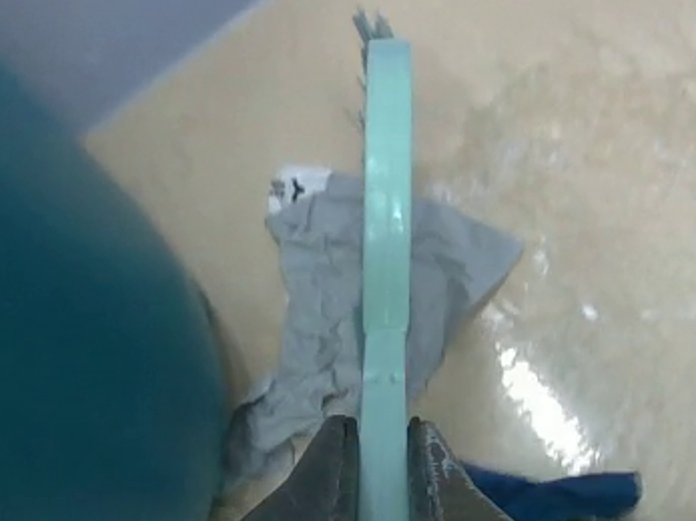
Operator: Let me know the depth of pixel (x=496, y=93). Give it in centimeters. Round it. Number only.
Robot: 31
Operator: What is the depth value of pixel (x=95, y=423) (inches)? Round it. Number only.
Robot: 7
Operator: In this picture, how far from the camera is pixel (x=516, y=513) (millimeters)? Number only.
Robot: 243
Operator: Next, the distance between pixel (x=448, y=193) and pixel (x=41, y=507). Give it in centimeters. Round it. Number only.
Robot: 19
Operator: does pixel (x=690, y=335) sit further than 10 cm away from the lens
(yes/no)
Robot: yes
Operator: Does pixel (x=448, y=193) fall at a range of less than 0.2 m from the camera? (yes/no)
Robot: no
